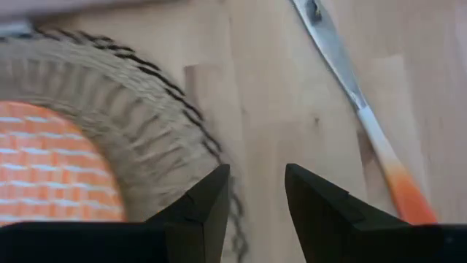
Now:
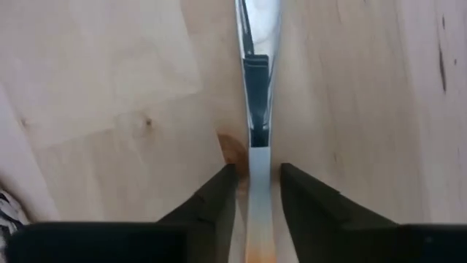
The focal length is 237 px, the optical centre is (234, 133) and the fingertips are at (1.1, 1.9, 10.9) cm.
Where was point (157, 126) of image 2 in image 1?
[322, 123]
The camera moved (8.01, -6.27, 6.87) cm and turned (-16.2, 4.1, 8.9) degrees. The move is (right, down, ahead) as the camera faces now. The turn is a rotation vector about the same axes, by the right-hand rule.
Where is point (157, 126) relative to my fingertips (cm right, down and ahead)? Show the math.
Match in image 1: (322, 123)
Lens distortion: small
Without the rotation = (322, 123) rotated by (16.2, -4.1, -8.9) degrees = (300, 41)
Shift in x = 300 − 157 = 143 px
Pixels from centre = 300 − 234 = 66 px
Depth = (focal length × move right − pixels from centre × move ahead) / shift = (237 × 8.01 − 66 × 6.87) / 143 = (1898.37 − 453.42) / 143 = 1444.95 / 143 = 10.1 cm
Right of the camera = (x − centre x) × depth / focal length = (157 − 234) × 10.1 / 237 = -3.3 cm
Down from the camera = (y − centre y) × depth / focal length = (126 − 133) × 10.1 / 237 = -0.3 cm
Offset = (right, down, depth) − fingertips = (-3.3, -0.3, 10.1) − (1.1, 1.9, 10.9) = (-4.4, -2.2, -0.8) cm
Between the fingers? no
